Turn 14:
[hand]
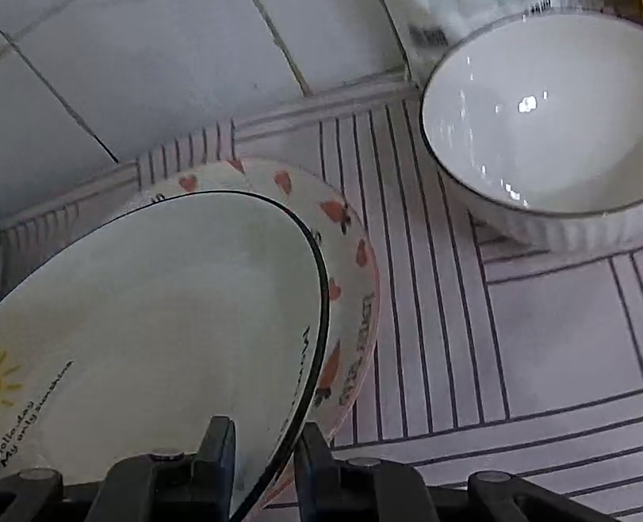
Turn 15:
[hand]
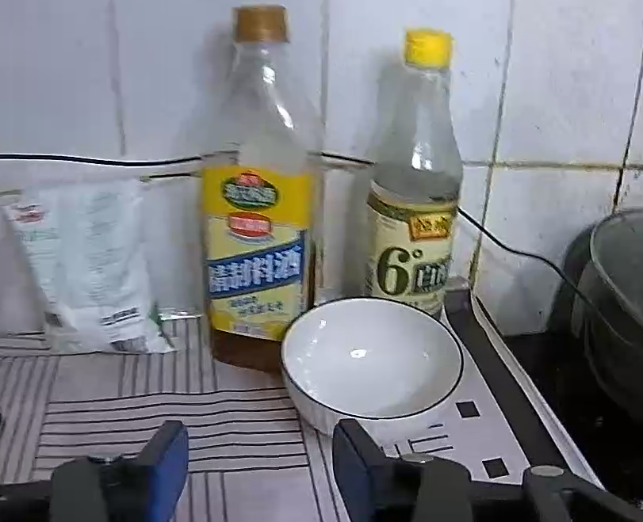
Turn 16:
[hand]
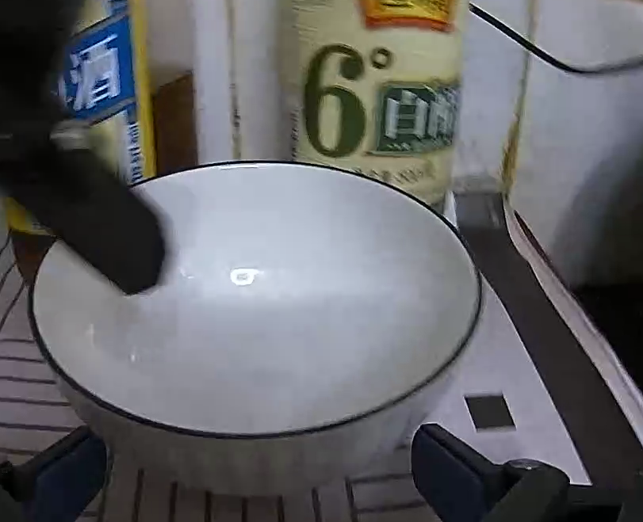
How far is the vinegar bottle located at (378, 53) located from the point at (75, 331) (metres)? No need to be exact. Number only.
0.13
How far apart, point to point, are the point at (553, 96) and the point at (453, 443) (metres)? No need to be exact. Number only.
0.25
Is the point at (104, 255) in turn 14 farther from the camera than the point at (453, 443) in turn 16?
Yes.
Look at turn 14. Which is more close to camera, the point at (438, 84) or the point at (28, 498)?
point at (28, 498)
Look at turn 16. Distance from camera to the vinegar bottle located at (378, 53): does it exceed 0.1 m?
Yes.
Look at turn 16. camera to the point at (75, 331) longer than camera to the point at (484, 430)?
No.
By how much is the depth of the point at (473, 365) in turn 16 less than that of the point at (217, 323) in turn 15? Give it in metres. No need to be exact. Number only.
0.22
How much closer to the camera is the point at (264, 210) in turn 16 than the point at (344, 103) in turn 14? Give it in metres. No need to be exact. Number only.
0.15
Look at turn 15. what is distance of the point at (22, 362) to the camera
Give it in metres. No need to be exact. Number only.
0.43
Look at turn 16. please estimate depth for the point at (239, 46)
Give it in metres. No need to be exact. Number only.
0.26
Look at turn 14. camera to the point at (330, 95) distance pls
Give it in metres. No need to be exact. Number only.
0.36
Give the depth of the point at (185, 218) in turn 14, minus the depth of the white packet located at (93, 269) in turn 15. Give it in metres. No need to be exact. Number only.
-0.19
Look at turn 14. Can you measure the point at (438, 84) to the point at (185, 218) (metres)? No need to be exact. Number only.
0.12
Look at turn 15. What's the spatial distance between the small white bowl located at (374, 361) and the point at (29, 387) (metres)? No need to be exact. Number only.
0.27
